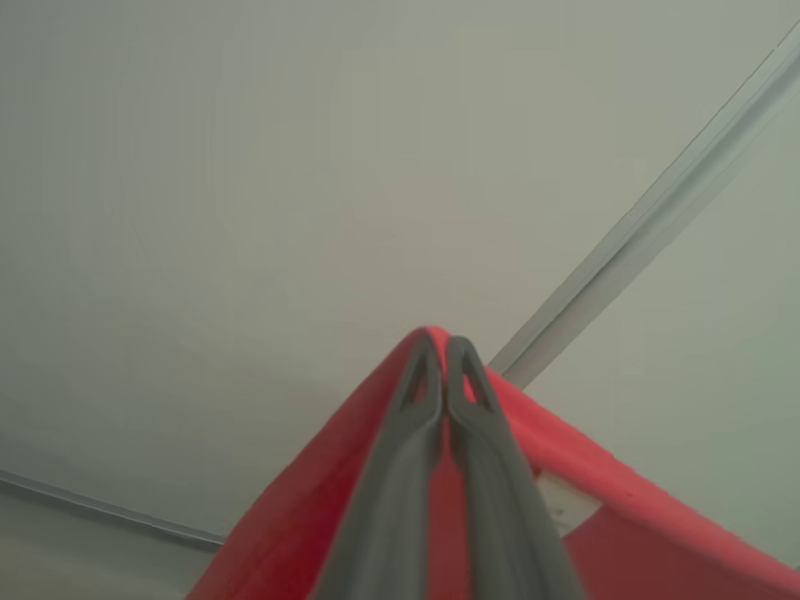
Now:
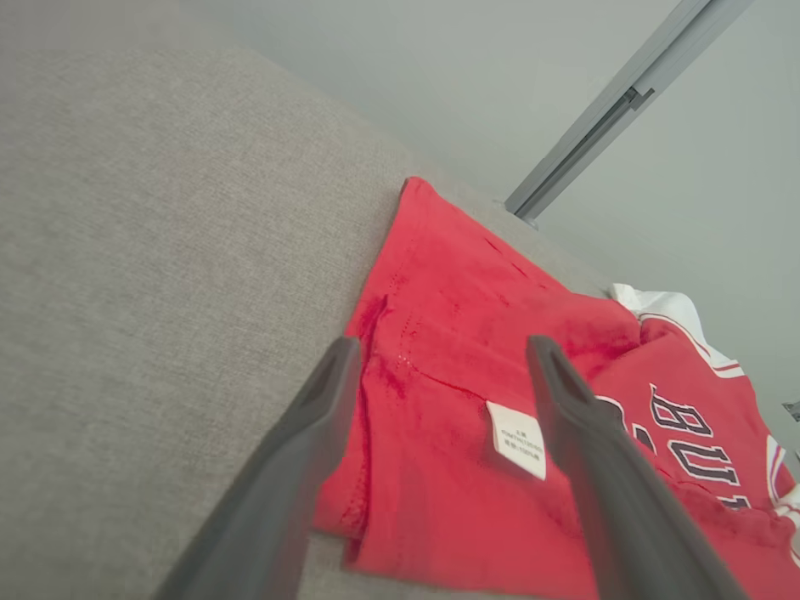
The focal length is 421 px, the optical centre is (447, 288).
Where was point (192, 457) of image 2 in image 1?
out of view
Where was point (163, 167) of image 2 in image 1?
out of view
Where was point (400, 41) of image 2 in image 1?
[186, 389]
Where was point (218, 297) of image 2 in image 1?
out of view
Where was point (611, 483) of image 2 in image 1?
on the gripper
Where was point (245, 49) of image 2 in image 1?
out of view
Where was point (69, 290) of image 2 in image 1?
out of view
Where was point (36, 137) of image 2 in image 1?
out of view
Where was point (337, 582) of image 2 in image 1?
out of view
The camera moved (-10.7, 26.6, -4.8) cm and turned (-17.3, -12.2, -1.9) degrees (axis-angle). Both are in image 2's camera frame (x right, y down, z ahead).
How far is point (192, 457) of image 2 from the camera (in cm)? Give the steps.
Same point in image 1: out of view, so can't triangulate
Depth ≈ 12.2 cm
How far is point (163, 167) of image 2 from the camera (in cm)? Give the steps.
Same point in image 1: out of view, so can't triangulate
Depth ≈ 18.0 cm
